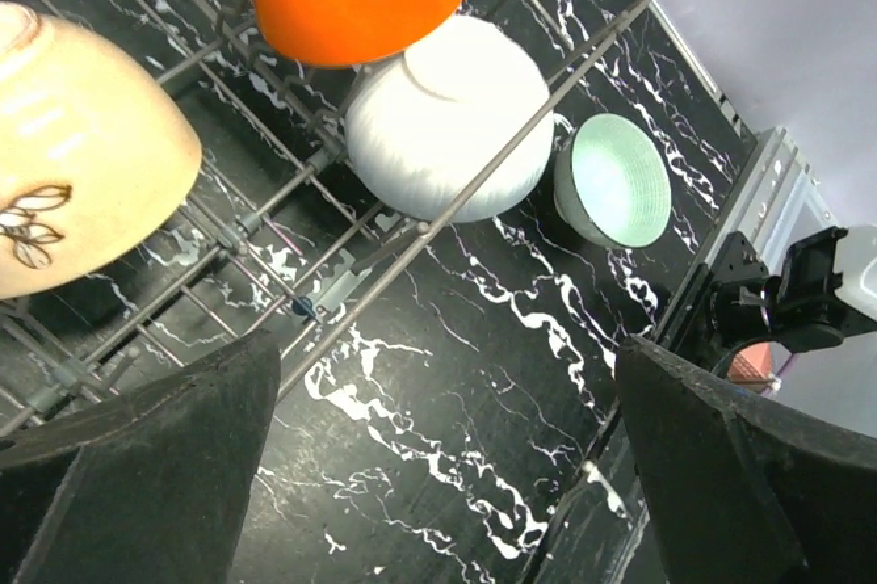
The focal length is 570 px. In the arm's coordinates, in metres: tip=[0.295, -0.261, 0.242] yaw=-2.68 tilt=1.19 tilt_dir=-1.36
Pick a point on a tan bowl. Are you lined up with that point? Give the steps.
Tan bowl: pixel (57, 147)
Spot straight below the gripper: (252, 382)
Error right in the picture ~ -0.099 m
Error up in the picture ~ 0.065 m
Picture right, in the arm's axes = (cos(yaw), sin(yaw)) = (cos(-2.68), sin(-2.68)) = (-0.895, -0.445)
Picture up, in the arm's axes = (-sin(yaw), cos(yaw)) = (0.445, -0.895)
Move = error right * picture right + error up * picture up = -0.099 * (-0.895, -0.445) + 0.065 * (0.445, -0.895) = (0.118, -0.014) m
Goal = tip + move = (0.295, -0.261) + (0.118, -0.014) = (0.413, -0.275) m
Distance to move = sqrt(0.118**2 + (-0.014)**2) = 0.119 m
Lined up (within 0.02 m)? 0.119 >= 0.02, so no
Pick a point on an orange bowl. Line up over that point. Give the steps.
Orange bowl: pixel (347, 5)
Spot straight below the gripper: (252, 382)
Error right in the picture ~ -0.002 m
Error up in the picture ~ 0.162 m
Picture right, in the arm's axes = (cos(yaw), sin(yaw)) = (cos(-2.68), sin(-2.68)) = (-0.895, -0.445)
Picture up, in the arm's axes = (-sin(yaw), cos(yaw)) = (0.445, -0.895)
Move = error right * picture right + error up * picture up = -0.002 * (-0.895, -0.445) + 0.162 * (0.445, -0.895) = (0.074, -0.144) m
Goal = tip + move = (0.295, -0.261) + (0.074, -0.144) = (0.369, -0.405) m
Distance to move = sqrt(0.074**2 + (-0.144)**2) = 0.162 m
Lined up to begin with (within 0.02 m)? 0.162 >= 0.02, so no
